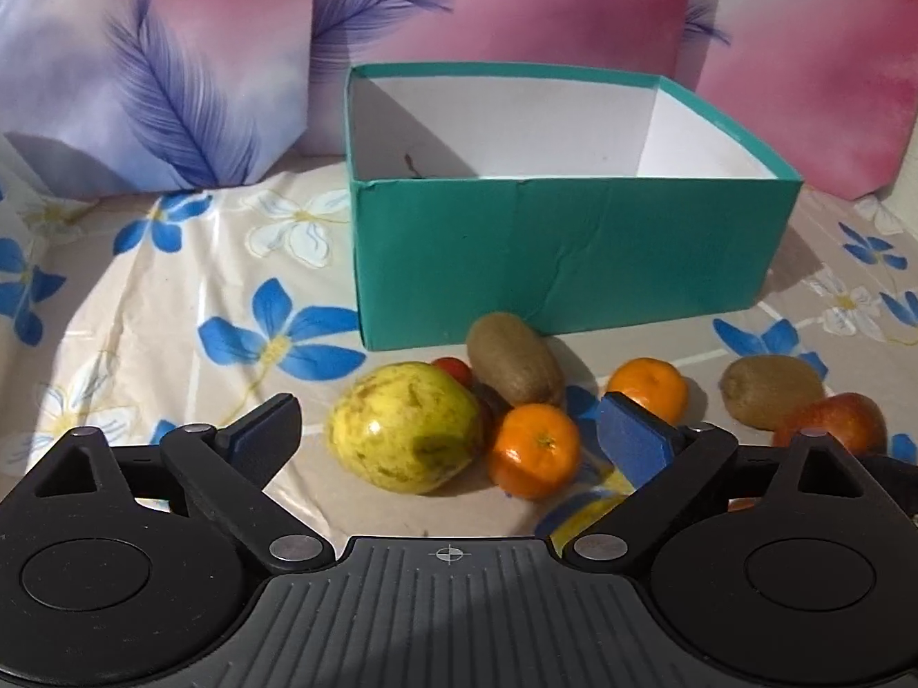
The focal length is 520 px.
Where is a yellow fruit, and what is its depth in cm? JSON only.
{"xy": [405, 426], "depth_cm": 19.6}
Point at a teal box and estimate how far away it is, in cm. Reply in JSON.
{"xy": [570, 198], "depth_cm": 24.3}
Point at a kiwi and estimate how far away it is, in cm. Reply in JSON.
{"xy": [766, 389], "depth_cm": 23.8}
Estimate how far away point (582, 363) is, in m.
0.294
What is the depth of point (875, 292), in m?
0.366
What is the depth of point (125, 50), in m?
0.346
